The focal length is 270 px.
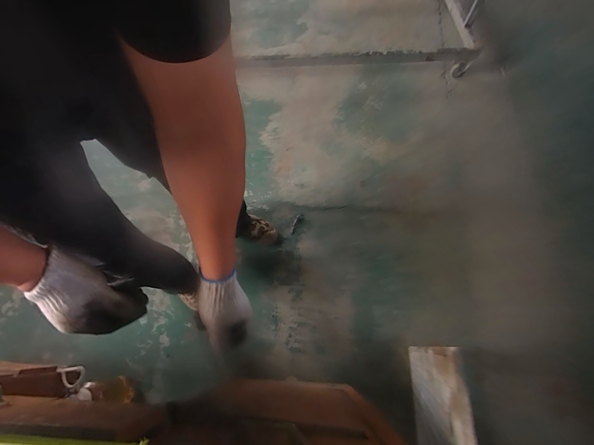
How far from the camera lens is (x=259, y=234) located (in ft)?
3.580

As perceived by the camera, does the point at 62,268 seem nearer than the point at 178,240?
Yes

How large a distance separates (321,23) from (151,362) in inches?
79.75

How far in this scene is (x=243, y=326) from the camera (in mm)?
444

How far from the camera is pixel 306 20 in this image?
1721 millimetres

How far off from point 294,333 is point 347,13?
1.907 metres

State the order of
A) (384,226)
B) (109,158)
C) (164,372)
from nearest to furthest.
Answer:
(164,372)
(384,226)
(109,158)

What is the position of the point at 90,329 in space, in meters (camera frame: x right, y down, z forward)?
(-0.291, 0.152, 0.377)

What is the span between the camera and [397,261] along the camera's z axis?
1.022 meters

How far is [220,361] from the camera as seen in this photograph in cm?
93.2

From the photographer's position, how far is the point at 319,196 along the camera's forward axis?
1.193 metres

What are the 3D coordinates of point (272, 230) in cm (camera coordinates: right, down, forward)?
(-10.1, 3.4, 110.7)

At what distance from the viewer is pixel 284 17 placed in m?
1.776

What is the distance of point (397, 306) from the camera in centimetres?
96.4

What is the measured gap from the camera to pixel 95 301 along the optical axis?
35.9cm

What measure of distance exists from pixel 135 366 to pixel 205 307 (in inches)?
29.61

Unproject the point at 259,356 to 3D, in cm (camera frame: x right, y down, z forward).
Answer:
(-13.1, 47.2, 94.2)

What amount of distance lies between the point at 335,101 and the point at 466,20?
30.40 inches

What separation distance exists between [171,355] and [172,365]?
0.034m

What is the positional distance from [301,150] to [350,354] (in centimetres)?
92.4

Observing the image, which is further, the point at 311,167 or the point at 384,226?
the point at 311,167

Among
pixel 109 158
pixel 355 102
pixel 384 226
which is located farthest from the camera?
pixel 355 102

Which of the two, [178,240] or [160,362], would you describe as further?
[178,240]
